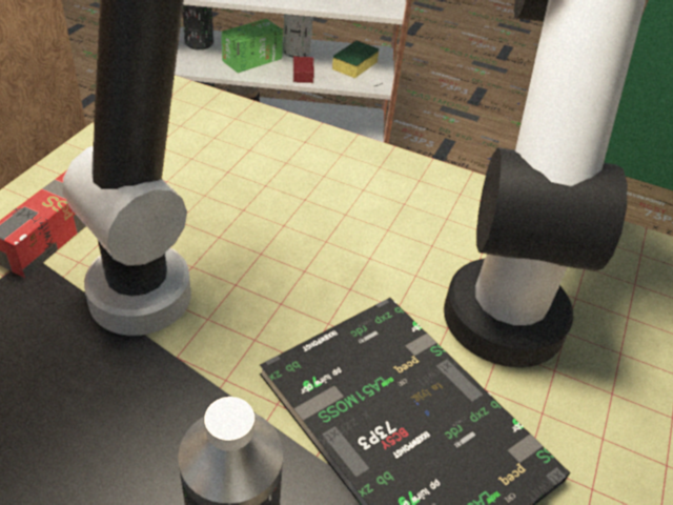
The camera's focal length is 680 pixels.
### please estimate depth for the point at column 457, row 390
598 mm

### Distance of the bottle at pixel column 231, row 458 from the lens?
418 mm

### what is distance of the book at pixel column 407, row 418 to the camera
574 mm

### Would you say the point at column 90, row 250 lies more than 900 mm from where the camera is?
nope

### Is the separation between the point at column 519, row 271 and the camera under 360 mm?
nope

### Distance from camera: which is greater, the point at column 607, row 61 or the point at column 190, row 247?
the point at column 190, row 247

